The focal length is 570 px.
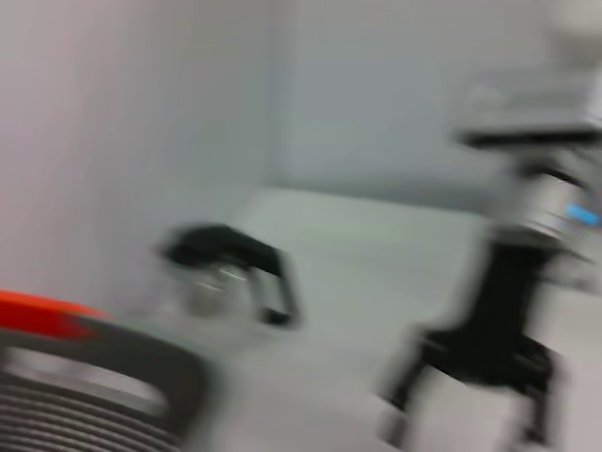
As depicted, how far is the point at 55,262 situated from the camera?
1.596 feet

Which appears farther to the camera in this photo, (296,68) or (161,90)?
(296,68)

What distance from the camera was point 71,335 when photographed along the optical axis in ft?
1.21

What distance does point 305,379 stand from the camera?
0.57m

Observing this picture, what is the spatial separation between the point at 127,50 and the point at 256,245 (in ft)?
0.69

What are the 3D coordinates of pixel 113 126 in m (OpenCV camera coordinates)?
(-0.162, -0.092, 0.513)

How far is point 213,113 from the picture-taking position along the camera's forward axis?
663 mm

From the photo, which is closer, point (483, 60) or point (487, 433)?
point (487, 433)

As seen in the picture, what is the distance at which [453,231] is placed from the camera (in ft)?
2.73

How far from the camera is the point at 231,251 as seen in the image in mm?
551

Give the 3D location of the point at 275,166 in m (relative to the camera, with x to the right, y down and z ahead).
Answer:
(-0.030, -0.096, 0.855)

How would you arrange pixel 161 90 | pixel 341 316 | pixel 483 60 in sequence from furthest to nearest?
pixel 483 60, pixel 341 316, pixel 161 90

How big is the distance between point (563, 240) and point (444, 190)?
1.722ft

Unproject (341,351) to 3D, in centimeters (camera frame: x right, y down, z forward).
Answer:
(4.9, 12.8, 60.3)

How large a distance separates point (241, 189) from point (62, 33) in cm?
36.3

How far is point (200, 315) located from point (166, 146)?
0.20 meters

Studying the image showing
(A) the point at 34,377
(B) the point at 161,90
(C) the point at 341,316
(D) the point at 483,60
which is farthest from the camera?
(D) the point at 483,60

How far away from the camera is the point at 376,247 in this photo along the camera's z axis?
31.27 inches

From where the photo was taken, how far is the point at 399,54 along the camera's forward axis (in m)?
0.81

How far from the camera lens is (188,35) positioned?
1.903 feet

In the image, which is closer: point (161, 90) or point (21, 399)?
point (21, 399)

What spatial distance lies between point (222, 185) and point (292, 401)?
293 millimetres
